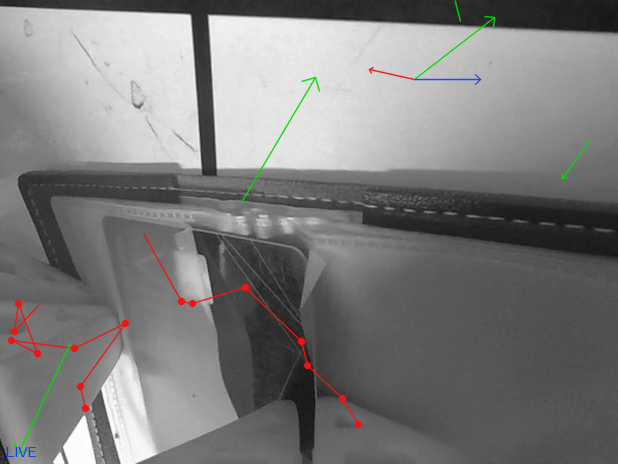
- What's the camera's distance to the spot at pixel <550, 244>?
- 62 millimetres
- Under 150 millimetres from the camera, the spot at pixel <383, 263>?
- Yes
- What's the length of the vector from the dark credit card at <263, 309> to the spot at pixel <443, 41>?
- 57 millimetres
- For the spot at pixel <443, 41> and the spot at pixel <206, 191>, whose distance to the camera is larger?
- The spot at pixel <206, 191>
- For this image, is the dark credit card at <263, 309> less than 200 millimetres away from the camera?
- Yes
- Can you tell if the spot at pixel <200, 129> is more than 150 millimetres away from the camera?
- No
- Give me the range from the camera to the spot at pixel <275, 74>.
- 76 millimetres
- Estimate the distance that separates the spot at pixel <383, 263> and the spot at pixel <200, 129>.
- 44 millimetres
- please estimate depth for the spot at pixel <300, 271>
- 84 millimetres
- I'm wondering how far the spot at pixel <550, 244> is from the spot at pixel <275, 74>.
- 49 millimetres
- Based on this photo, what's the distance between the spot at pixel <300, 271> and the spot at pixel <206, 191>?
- 25 millimetres
